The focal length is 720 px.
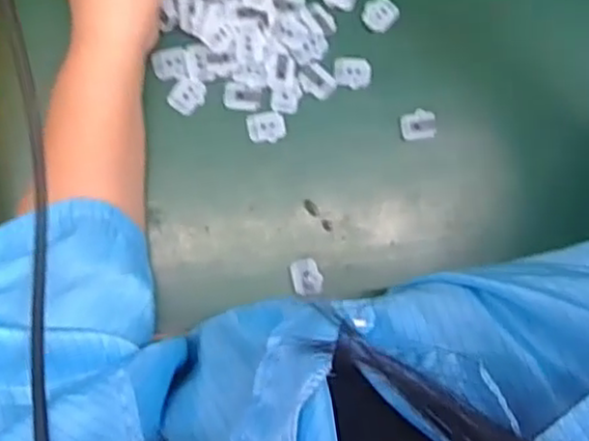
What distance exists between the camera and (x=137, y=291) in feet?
1.217

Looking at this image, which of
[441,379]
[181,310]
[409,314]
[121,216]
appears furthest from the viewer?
[181,310]

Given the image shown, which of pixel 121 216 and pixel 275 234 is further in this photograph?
pixel 275 234

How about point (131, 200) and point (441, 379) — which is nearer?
point (441, 379)

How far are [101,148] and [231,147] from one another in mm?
82

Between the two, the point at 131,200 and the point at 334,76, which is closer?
the point at 131,200

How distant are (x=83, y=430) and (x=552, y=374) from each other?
7.19 inches

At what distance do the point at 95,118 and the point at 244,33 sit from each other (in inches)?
4.27

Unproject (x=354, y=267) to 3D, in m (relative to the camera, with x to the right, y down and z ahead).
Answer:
(0.036, 0.028, 0.429)

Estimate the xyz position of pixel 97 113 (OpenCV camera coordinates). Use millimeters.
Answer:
(-102, -55, 369)

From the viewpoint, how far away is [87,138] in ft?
1.205

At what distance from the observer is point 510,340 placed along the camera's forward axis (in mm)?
291

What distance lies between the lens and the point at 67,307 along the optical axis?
334 mm

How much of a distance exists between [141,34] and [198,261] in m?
0.131

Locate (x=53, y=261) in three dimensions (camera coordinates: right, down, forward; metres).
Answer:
(-0.112, 0.019, 0.333)

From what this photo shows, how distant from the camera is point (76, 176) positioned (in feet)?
1.197

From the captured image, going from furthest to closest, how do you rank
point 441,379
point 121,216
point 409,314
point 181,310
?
point 181,310
point 121,216
point 409,314
point 441,379

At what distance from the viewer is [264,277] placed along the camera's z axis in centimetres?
42.0

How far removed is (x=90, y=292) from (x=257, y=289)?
0.349ft

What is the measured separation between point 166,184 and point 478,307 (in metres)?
0.197

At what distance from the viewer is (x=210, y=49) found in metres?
0.414

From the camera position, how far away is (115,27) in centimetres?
36.8

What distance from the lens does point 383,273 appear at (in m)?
0.431
